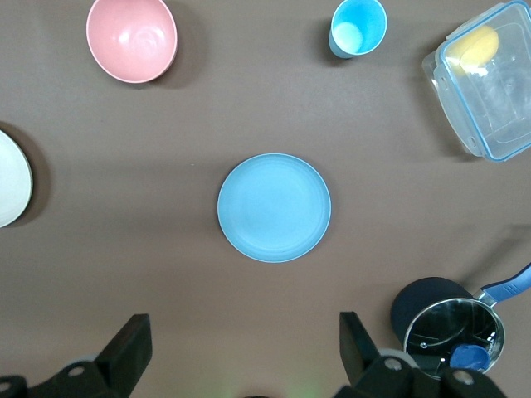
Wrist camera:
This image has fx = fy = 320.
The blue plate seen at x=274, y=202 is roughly 20.1 centimetres across.
